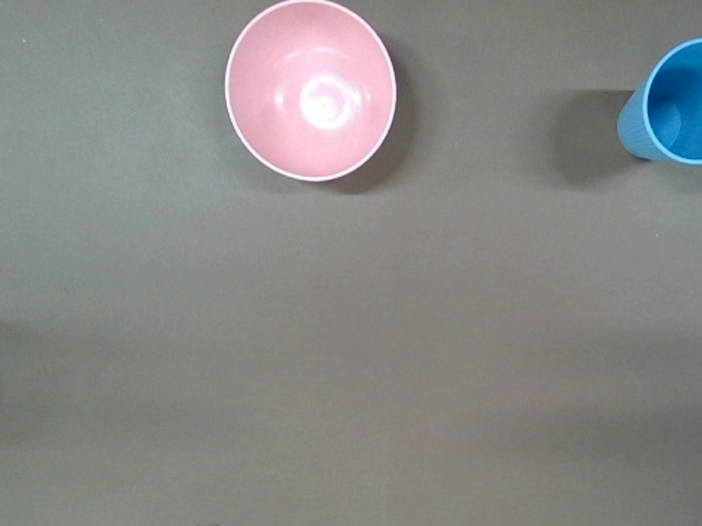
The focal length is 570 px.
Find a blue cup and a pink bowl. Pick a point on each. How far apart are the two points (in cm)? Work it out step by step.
Blue cup: pixel (696, 107), depth ≈ 46.3 cm
Pink bowl: pixel (309, 85), depth ≈ 48.7 cm
Difference in the image plane ≈ 32.6 cm
Depth difference = 48.7 − 46.3 = 2.4 cm
Straight-line distance = √(difference in the image plane² + depth difference²) = √(32.6² + 2.4²) = 32.7 cm
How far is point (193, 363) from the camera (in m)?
0.550
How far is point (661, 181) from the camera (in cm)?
50.6
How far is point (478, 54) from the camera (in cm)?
48.7
